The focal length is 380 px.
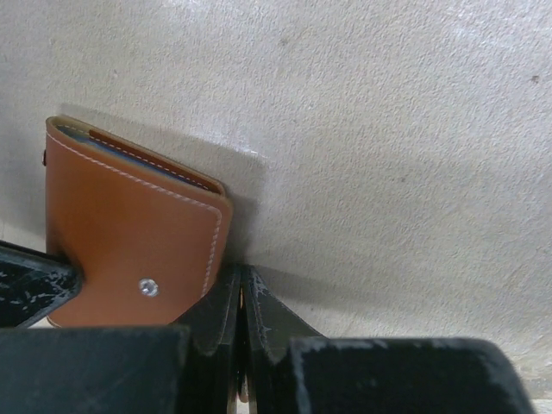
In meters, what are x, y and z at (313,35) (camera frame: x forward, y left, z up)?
(0.111, -0.011, 0.050)

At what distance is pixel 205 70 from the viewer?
121 millimetres

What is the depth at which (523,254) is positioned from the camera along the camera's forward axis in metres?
0.124

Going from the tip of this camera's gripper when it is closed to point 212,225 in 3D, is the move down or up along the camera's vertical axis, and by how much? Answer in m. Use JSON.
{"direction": "up", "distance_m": 0.022}

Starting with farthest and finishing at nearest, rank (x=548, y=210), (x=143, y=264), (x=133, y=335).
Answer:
(x=143, y=264) > (x=548, y=210) > (x=133, y=335)

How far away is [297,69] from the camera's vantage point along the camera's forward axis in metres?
0.115

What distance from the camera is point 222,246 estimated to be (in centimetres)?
13.1

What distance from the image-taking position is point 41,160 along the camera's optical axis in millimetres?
151

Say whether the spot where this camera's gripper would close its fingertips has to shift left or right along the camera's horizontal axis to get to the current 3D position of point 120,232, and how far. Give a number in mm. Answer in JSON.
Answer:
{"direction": "left", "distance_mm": 45}

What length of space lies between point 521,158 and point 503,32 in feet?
0.115

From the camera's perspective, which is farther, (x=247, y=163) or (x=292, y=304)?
(x=292, y=304)

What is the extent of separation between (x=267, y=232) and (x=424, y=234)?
5.4cm

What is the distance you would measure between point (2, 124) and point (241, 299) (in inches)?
5.03

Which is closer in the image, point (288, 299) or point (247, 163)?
point (247, 163)

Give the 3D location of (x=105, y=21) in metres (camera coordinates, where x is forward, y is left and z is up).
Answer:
(0.121, 0.057, 0.062)

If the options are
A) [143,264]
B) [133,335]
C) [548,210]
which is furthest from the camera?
[143,264]

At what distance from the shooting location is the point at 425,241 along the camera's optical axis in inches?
5.08

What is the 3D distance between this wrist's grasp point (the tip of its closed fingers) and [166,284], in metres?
0.029

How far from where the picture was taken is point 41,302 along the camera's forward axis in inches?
5.33

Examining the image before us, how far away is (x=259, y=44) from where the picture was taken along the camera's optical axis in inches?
4.51

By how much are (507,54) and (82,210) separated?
5.68 inches

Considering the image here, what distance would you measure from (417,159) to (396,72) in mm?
27

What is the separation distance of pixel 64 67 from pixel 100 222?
0.192ft

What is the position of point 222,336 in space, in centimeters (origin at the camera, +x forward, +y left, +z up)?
(7.6, 1.1, -2.7)

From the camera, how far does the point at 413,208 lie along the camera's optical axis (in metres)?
0.125

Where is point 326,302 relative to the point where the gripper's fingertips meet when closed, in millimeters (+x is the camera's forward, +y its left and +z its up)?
(1, -33, -9)

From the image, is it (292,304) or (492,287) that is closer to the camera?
(492,287)
